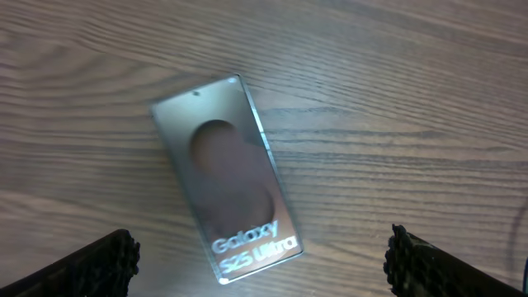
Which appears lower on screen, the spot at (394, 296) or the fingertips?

the spot at (394, 296)

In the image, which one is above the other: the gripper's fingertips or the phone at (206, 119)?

the phone at (206, 119)

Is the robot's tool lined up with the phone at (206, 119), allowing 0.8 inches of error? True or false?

false

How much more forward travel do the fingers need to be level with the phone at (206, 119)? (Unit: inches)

approximately 5.2 inches

